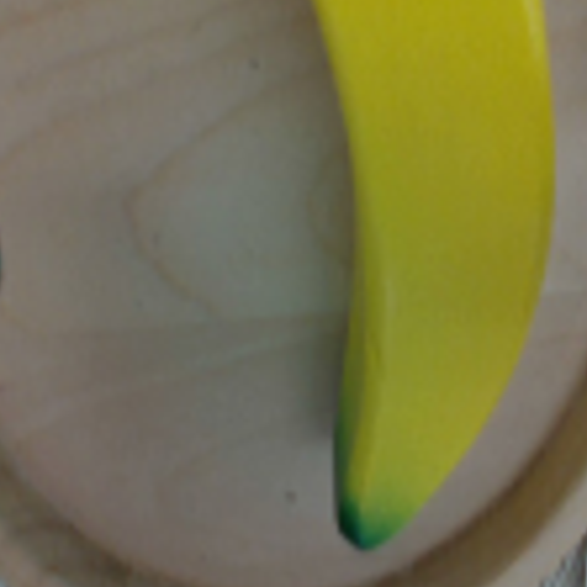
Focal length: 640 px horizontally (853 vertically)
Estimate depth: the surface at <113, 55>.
89 mm
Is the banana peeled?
No, the visible part of it is unpeeled.
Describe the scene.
A smooth yellow banana, probably a toy, with a green tip lies on a round, pale wooden surface with a raised rim. The top of the banana is cut off by the edge of the photo. The image is slightly blurry.
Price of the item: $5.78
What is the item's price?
The item's price is $5.78.
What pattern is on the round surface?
Curving wood grain lines
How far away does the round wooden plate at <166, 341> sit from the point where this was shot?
101 mm
